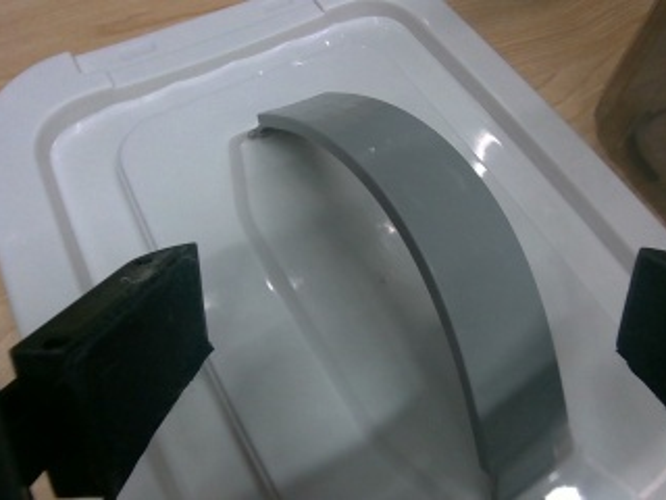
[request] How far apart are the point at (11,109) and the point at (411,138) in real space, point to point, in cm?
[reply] roughly 14 centimetres
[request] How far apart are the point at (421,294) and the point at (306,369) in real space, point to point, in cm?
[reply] roughly 4 centimetres
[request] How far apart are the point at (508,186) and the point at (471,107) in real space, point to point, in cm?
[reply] roughly 4 centimetres
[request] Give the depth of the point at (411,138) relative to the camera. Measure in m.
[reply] roughly 0.11 metres
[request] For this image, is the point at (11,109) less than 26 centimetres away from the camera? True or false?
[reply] true
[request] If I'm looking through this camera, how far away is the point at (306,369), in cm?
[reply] roughly 13 centimetres
